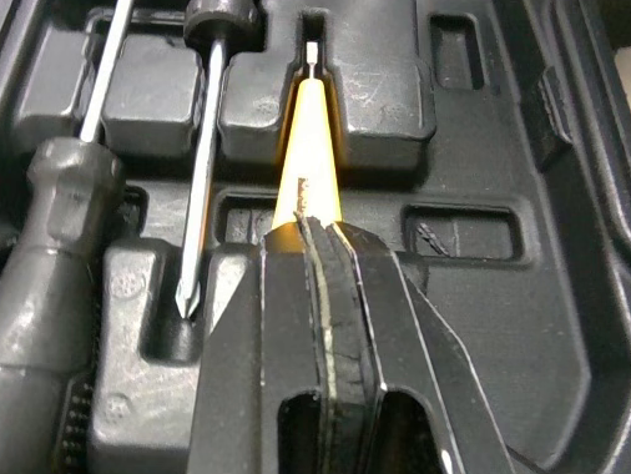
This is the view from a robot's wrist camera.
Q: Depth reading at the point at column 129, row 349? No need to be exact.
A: 0.08 m from the camera.
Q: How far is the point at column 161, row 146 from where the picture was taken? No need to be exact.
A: It's roughly 0.11 m from the lens.
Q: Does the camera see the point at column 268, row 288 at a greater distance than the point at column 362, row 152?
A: no
